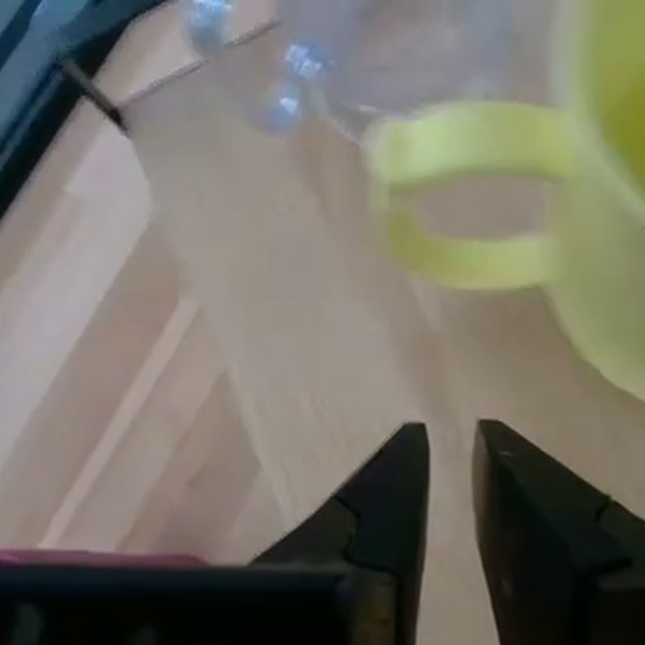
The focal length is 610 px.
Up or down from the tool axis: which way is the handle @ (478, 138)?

up

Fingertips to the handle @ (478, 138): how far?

5.4 cm

